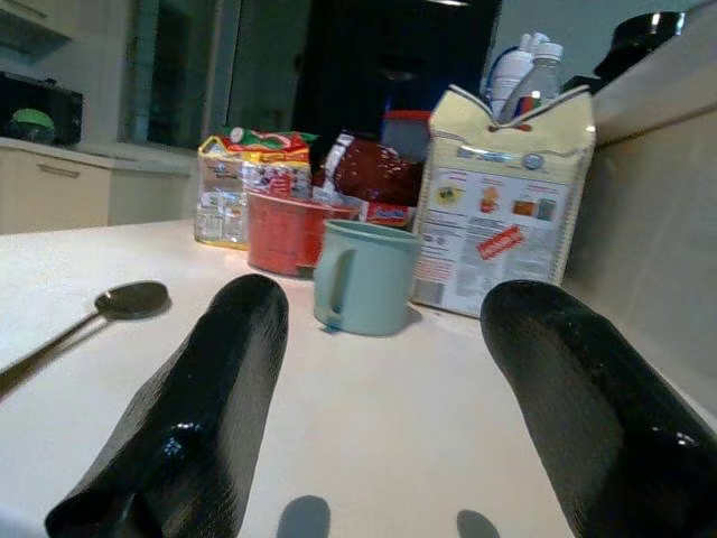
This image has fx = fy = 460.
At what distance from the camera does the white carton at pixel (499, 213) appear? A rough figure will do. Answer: The range from the camera to the white carton at pixel (499, 213) is 0.44 metres.
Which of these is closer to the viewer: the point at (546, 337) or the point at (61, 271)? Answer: Of the point at (546, 337) and the point at (61, 271), the lower depth value goes to the point at (546, 337).
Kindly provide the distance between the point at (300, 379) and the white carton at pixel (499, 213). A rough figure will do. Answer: In the real scene, the point at (300, 379) and the white carton at pixel (499, 213) are separated by 0.27 metres, point to point.
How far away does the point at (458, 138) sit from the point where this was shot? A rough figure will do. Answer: Seen from the camera, the point at (458, 138) lies at a depth of 0.45 metres.
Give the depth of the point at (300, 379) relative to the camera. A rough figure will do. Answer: The point at (300, 379) is at a depth of 0.26 metres.
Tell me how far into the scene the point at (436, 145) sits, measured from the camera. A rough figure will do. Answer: The image puts the point at (436, 145) at a depth of 0.45 metres.
